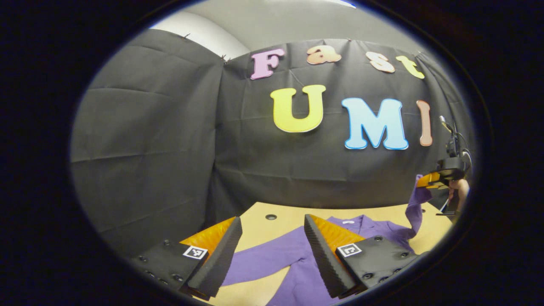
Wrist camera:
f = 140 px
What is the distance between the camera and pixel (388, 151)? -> Close to 538 millimetres.
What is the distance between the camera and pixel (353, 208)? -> Close to 627 millimetres.
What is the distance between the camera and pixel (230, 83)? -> Close to 1010 millimetres.
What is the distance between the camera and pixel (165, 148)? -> Close to 657 millimetres.
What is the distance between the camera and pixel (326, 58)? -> Close to 687 millimetres.
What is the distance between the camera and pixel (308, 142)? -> Close to 735 millimetres.
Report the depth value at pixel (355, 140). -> Maybe 623 millimetres.
